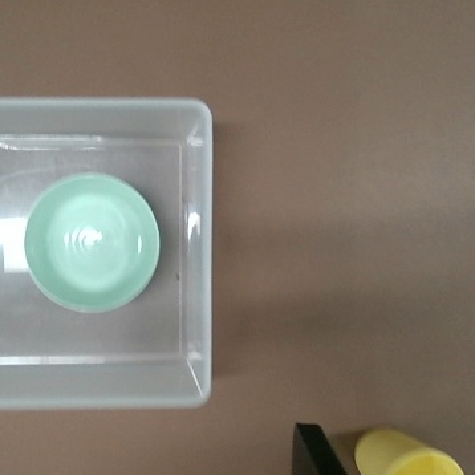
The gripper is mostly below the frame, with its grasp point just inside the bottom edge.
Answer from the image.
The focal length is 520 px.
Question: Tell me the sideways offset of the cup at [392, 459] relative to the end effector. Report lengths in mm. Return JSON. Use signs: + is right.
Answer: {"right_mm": 201}

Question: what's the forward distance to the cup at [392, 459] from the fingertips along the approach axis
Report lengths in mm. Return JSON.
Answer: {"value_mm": 273}

